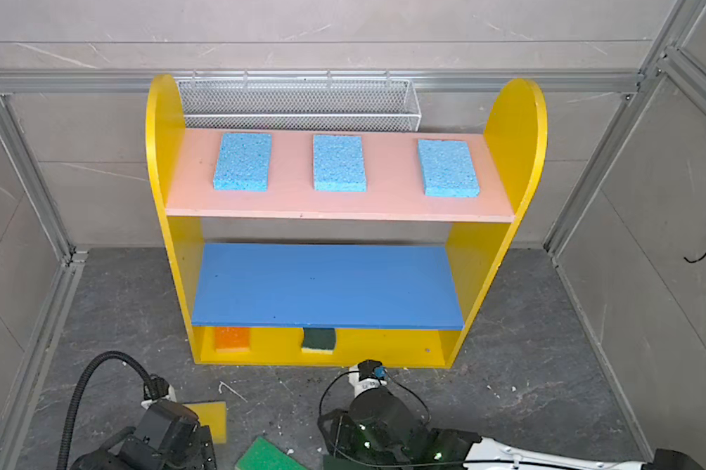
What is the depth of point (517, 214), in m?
0.708
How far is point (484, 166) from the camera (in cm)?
77.9
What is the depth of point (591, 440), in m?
0.932
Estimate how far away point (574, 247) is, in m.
1.213
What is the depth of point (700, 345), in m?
0.852
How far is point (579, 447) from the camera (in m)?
0.920
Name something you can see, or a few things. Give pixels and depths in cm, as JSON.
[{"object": "orange yellow sponge", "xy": [228, 338], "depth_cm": 104.3}, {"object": "right dark green wavy sponge", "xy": [314, 337], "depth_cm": 102.9}, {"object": "yellow shelf with coloured boards", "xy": [387, 242], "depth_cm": 126.5}]
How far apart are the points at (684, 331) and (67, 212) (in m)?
1.254
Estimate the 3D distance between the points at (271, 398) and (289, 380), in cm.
5.3
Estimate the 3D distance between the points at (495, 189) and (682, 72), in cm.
41.0
